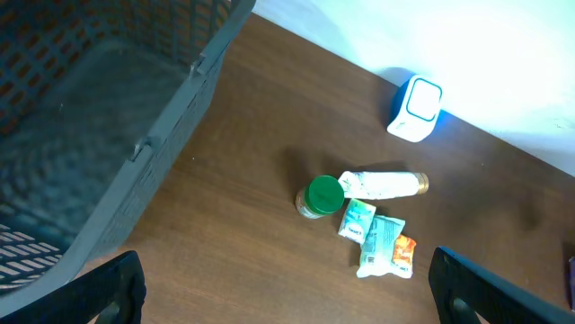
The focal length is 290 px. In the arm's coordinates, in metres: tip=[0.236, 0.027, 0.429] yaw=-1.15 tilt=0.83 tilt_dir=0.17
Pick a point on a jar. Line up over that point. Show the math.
Jar: pixel (320, 197)
Spot straight below the gripper: (218, 265)
Offset right in the image ~ 0.157 m
Offset up in the image ~ 0.114 m
Image right, in the arm's axes = (cos(yaw), sin(yaw)) = (cos(-1.15), sin(-1.15)) = (0.408, -0.913)
Image up, in the arm's axes = (-sin(yaw), cos(yaw)) = (0.913, 0.408)
Move = offset right * image right + offset up * image up = 0.157 * (0.408, -0.913) + 0.114 * (0.913, 0.408) = (0.168, -0.097) m
Goal = tip + move = (0.236, 0.027) + (0.168, -0.097) = (0.404, -0.070) m
Distance to move = sqrt(0.168**2 + (-0.097)**2) = 0.194 m
Lined up already (within 0.02 m)? 0.194 >= 0.02, so no
